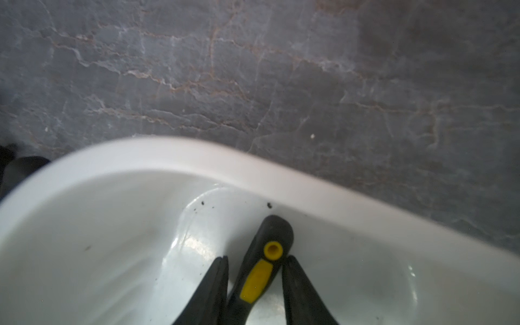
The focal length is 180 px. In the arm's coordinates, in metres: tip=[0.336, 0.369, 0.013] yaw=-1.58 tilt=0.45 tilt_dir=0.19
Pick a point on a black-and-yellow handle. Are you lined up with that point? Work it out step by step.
Black-and-yellow handle: pixel (268, 251)
Going straight down, the gripper lands at: (256, 265)
Gap right in the image ≈ 0.007 m
Gap up in the image ≈ 0.015 m
Image right, in the arm's axes = (cos(yaw), sin(yaw)) = (cos(-1.58), sin(-1.58)) = (-0.009, -1.000)
Image up, in the arm's axes = (-sin(yaw), cos(yaw)) = (1.000, -0.009)
Move = gap right × image right + gap up × image up = 0.007 × (-0.009, -1.000) + 0.015 × (1.000, -0.009) = (0.015, -0.007) m
Goal = tip + move = (0.336, 0.369) + (0.015, -0.007) = (0.351, 0.362) m
Distance to move = √(0.015² + (-0.007)²) = 0.017 m
Lined up (within 0.02 m)? 0.017 < 0.02, so yes
